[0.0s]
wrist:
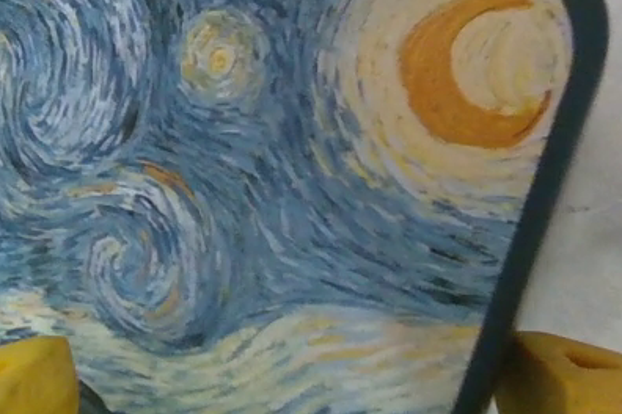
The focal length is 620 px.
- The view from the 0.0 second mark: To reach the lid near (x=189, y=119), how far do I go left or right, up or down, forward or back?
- 1.5 centimetres left, 3.3 centimetres up, 1.9 centimetres forward
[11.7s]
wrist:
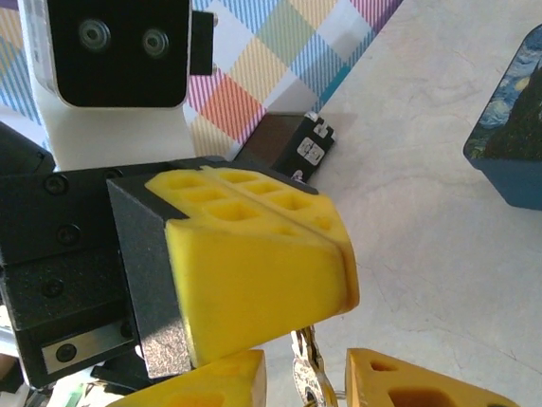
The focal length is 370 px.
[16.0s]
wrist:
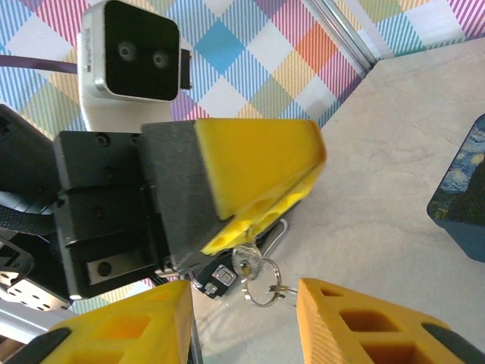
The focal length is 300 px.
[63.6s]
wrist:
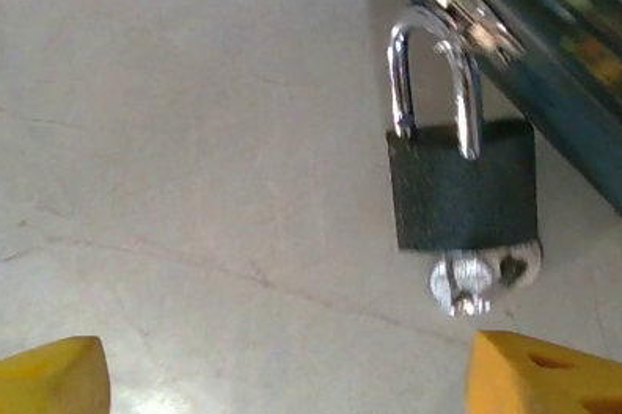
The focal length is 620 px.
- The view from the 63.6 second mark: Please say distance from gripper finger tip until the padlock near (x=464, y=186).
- 6.0 centimetres
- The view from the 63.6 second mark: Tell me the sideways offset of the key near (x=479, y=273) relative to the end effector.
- 4.9 centimetres right
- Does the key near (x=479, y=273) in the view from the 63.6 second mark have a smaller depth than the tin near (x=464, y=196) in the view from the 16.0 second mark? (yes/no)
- yes
